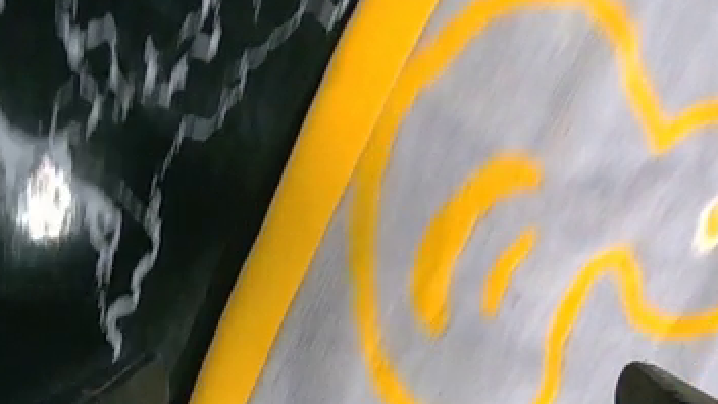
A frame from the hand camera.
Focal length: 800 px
The gripper's remaining advance to be level with the towel at x=631, y=115 is 101 millimetres.
The TCP must translate sideways to align with the towel at x=631, y=115, by 67 millimetres to the right.
